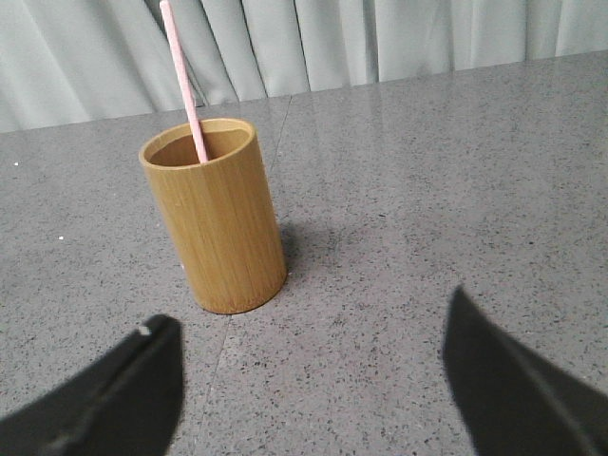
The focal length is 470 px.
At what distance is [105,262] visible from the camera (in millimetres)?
453

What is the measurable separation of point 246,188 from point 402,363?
15.4 centimetres

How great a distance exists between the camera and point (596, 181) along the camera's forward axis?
0.432 metres

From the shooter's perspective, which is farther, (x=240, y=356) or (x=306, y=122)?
(x=306, y=122)

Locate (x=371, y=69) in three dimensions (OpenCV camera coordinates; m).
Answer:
(0.111, -0.230, 0.735)

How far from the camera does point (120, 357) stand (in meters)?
0.091

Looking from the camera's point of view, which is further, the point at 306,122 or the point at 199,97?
the point at 199,97

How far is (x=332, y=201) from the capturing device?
0.478 m

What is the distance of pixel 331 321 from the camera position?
13.53 inches

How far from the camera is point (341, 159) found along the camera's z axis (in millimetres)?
550

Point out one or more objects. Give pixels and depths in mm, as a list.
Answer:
- pale pink chopstick [182,80]: 335 mm
- bamboo cylinder [216,214]: 313 mm

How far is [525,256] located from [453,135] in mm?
222

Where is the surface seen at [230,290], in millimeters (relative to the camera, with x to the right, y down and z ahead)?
(-53, 55, 351)

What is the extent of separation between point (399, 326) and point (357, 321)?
1.17 inches

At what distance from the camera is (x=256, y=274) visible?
0.351m

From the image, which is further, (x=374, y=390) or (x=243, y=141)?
(x=243, y=141)

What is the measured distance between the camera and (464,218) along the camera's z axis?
0.420 metres

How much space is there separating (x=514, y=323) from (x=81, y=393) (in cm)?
30.1
